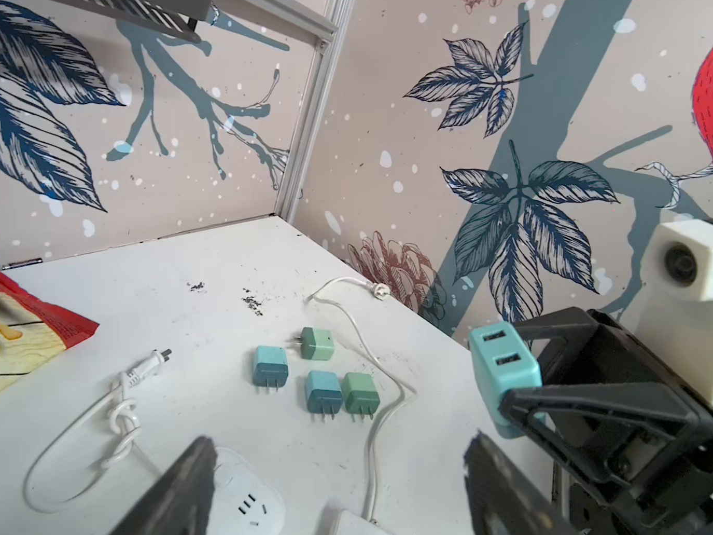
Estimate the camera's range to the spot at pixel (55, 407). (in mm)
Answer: 339 millimetres
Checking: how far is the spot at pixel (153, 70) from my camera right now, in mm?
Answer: 510 millimetres
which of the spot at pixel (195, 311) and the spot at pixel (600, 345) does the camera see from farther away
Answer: the spot at pixel (195, 311)
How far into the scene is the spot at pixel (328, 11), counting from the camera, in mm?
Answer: 716 millimetres
